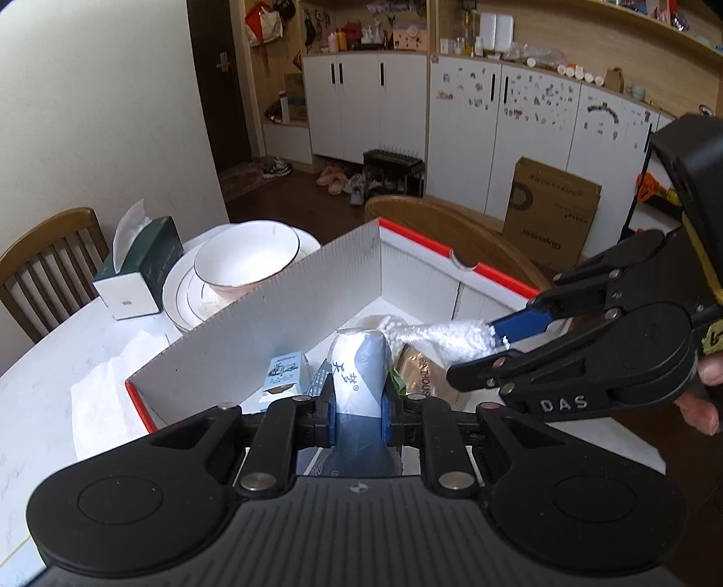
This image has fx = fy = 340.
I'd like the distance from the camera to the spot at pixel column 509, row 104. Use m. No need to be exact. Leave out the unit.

1.34

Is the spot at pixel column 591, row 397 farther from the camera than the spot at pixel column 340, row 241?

no

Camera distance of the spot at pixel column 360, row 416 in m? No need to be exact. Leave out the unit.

0.11

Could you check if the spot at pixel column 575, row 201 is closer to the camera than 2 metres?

yes

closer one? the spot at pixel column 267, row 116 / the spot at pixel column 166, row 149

spot at pixel column 166, row 149

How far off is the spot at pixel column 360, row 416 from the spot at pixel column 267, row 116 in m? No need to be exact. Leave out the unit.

3.05

